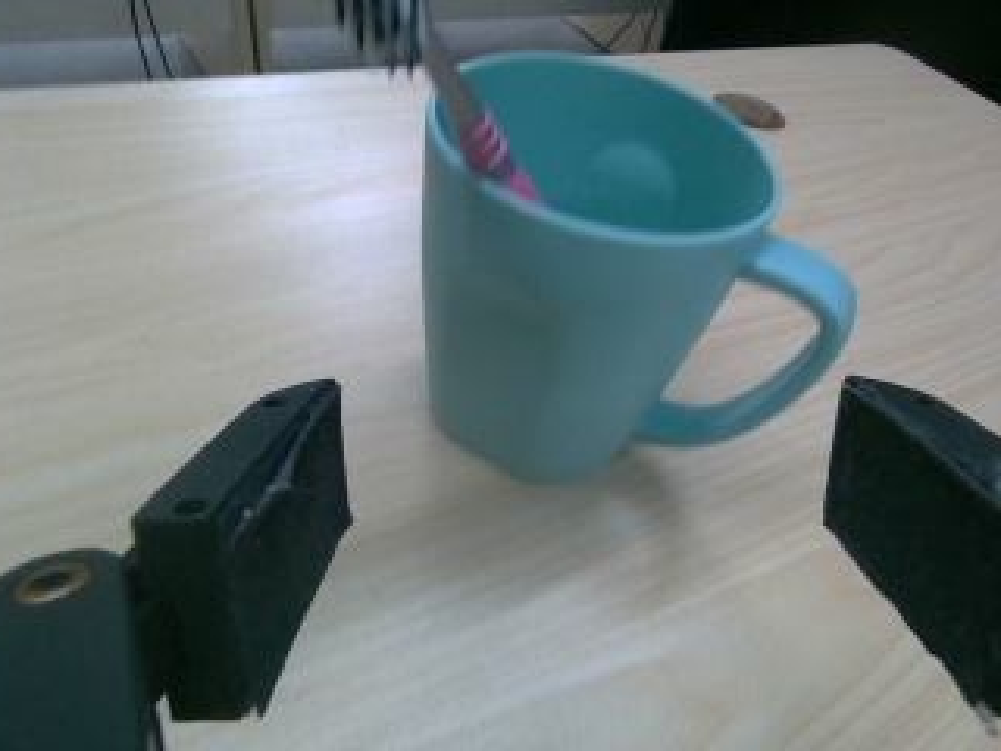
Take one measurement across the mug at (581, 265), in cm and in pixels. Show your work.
Actual size ≈ 10.0 cm
Edge pixels: (423, 265), (833, 265)
Size in the image = 833 − 423 = 410 px
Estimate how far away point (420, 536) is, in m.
0.19
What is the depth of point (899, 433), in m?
0.08
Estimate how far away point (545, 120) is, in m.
0.20
